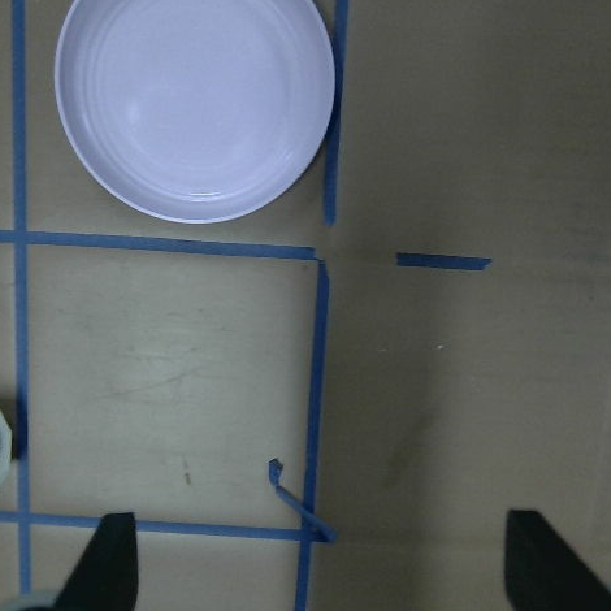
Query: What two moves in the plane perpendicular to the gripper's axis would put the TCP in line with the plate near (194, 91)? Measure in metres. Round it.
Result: Left 0.07 metres / up 0.18 metres
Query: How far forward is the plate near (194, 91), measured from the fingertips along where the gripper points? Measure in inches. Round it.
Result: Roughly 12 inches
